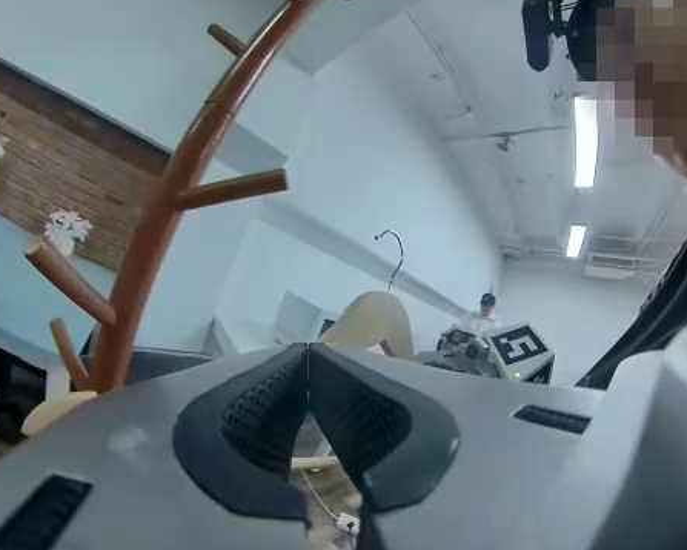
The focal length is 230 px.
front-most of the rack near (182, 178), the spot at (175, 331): the rack near (182, 178)
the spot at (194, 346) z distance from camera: 101.3 cm
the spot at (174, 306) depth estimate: 91.9 cm
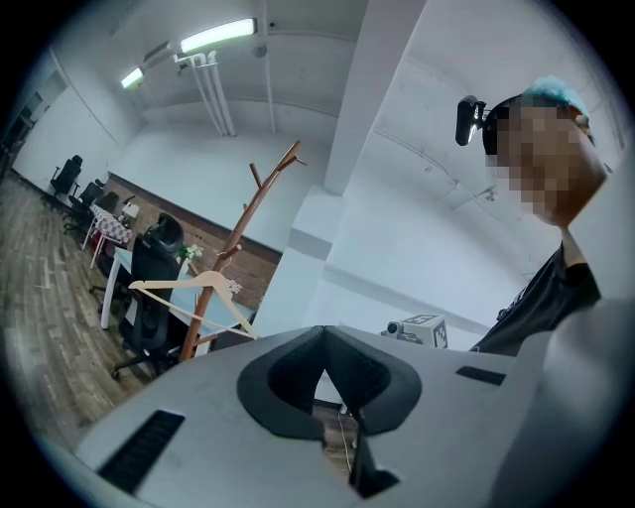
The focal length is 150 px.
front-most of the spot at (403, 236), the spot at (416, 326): the spot at (416, 326)
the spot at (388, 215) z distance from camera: 172.3 cm
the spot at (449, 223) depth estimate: 182.9 cm
